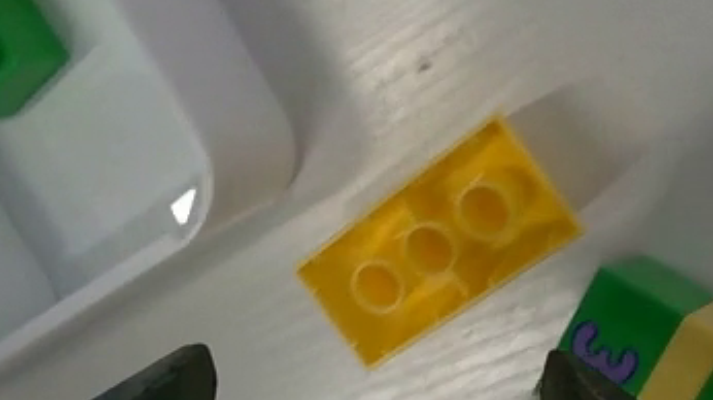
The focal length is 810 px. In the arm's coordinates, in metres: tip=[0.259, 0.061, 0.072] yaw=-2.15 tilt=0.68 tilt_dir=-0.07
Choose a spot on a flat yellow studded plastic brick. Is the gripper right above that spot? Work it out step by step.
Flat yellow studded plastic brick: pixel (439, 242)
Going straight down, the gripper lands at: (448, 301)
Offset right in the image ~ -0.002 m
Offset up in the image ~ 0.013 m
Image right, in the arm's axes = (cos(yaw), sin(yaw)) = (cos(-2.15), sin(-2.15)) = (-0.547, -0.837)
Image up, in the arm's axes = (-sin(yaw), cos(yaw)) = (0.837, -0.547)
Move = offset right * image right + offset up * image up = -0.002 * (-0.547, -0.837) + 0.013 * (0.837, -0.547) = (0.012, -0.005) m
New position = tip + move = (0.259, 0.061) + (0.012, -0.005) = (0.271, 0.056) m
Length of the move = sqrt(0.012**2 + (-0.005)**2) = 0.013 m
Lined up (within 0.02 m)? 0.013 < 0.02, so yes
